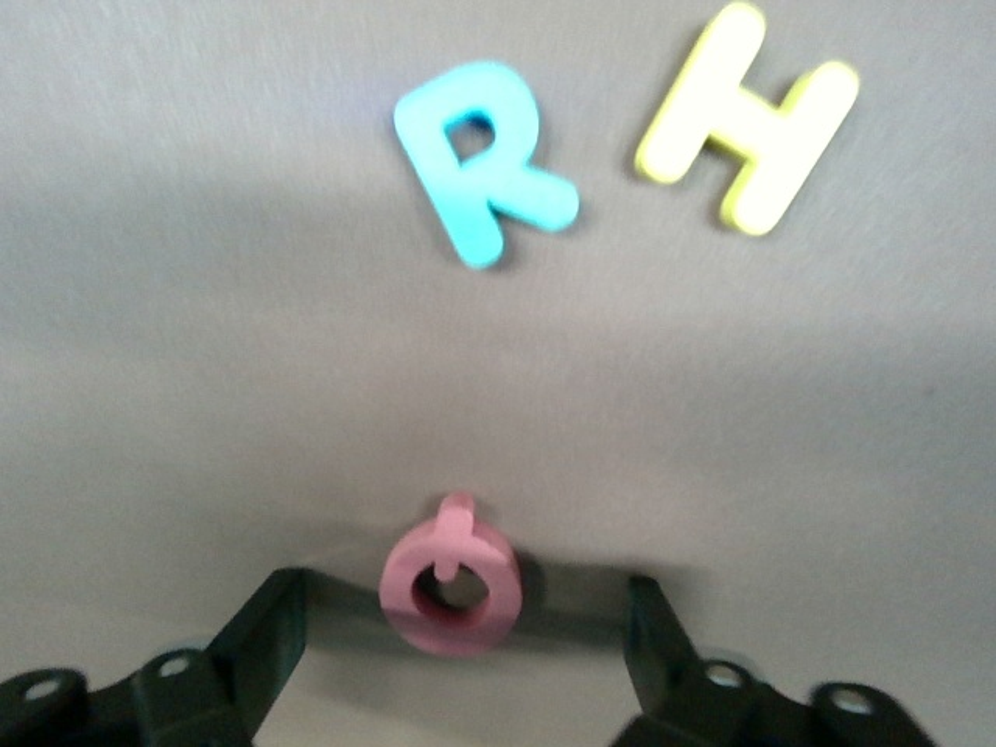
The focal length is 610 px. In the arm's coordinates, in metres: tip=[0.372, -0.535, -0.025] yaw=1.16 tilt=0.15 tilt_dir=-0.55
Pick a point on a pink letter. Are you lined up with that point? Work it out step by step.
Pink letter: at (453, 589)
Spot straight below the gripper: (465, 608)
Offset right in the image ≈ -0.001 m
Offset up in the image ≈ 0.017 m
Image right, in the arm's axes = (cos(yaw), sin(yaw)) = (cos(1.16), sin(1.16)) = (0.399, 0.917)
Image up, in the arm's axes = (-sin(yaw), cos(yaw)) = (-0.917, 0.399)
Move = offset right × image right + offset up × image up = -0.001 × (0.399, 0.917) + 0.017 × (-0.917, 0.399) = (-0.016, 0.006) m
New position = tip + move = (0.372, -0.535) + (-0.016, 0.006) = (0.356, -0.529) m
Distance to move = √((-0.016)² + 0.006²) = 0.017 m
Lined up (within 0.02 m)? 0.017 < 0.02, so yes
